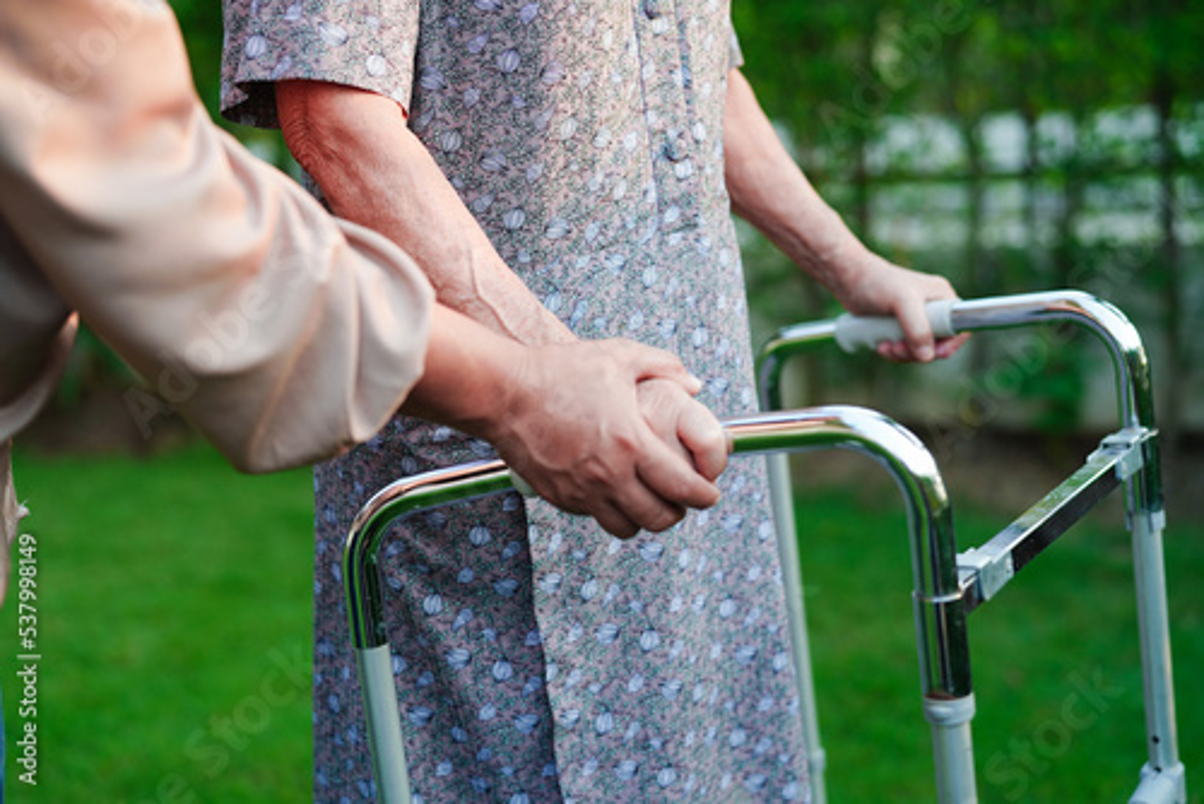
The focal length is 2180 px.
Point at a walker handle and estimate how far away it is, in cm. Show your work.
Position in the image: (889, 326)
Opposite edges: (834, 335), (952, 316)
Size in pixels = √((952 − 834)² + (335 − 316)²) = 120 px
Actual size ≈ 9.5 cm
Distance = focal length × actual size / size in pixels = 2180 × 9.5 / 120 = 172.6 cm
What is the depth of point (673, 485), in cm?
124.2
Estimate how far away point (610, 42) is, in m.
1.499
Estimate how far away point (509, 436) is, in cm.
125.5
